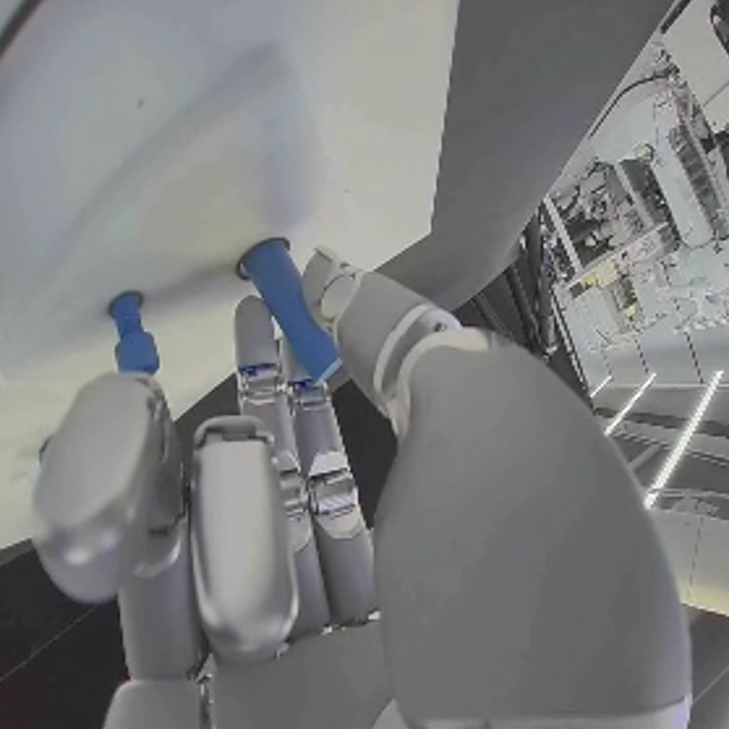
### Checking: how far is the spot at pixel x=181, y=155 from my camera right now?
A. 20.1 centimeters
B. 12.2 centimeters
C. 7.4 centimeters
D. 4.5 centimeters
C

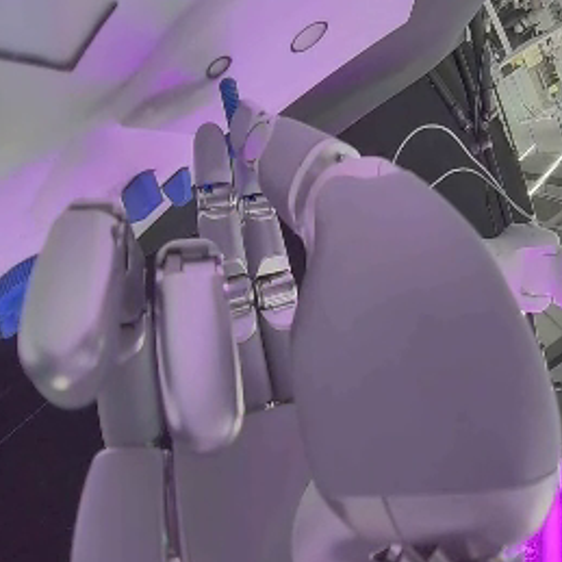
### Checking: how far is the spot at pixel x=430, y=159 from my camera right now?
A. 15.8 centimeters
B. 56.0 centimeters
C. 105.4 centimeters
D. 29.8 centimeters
B

